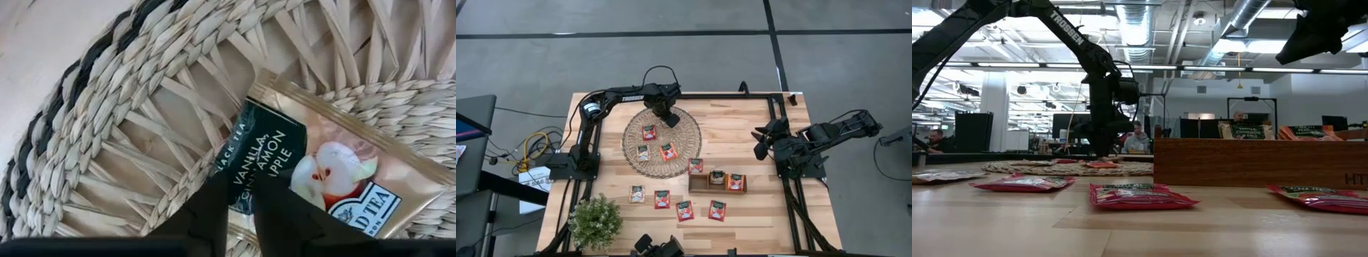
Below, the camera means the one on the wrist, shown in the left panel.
The depth of the wicker mat near x=96, y=134 is 10.4 cm.
distance from the wicker mat near x=96, y=134 to the spot at pixel x=2, y=153 is roughly 4.2 cm
Looking through the camera, the spot at pixel x=2, y=153 is about 10.7 cm away.
The spot at pixel x=120, y=215 has a depth from the camera of 11.1 cm.
The distance from the camera to the spot at pixel x=148, y=49 comes out to 9.7 cm.
The spot at pixel x=268, y=149 appears at a camera distance of 9.8 cm.
The segment joining the spot at pixel x=372, y=124 and the spot at pixel x=120, y=215 has a length of 10.5 cm.
